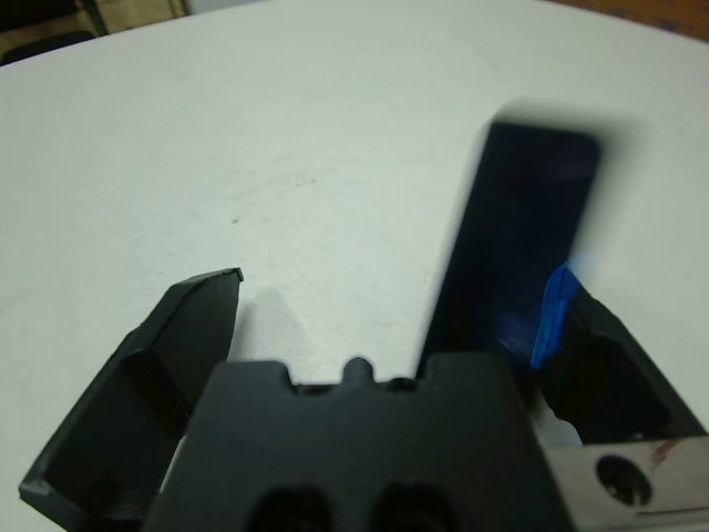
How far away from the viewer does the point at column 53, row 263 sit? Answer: approximately 13.8 cm
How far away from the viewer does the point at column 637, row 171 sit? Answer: approximately 18.5 cm
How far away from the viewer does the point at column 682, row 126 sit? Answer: approximately 22.4 cm
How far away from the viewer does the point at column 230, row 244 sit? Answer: approximately 14.5 cm
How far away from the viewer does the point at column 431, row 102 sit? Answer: approximately 23.8 cm
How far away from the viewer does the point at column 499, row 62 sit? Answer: approximately 29.3 cm
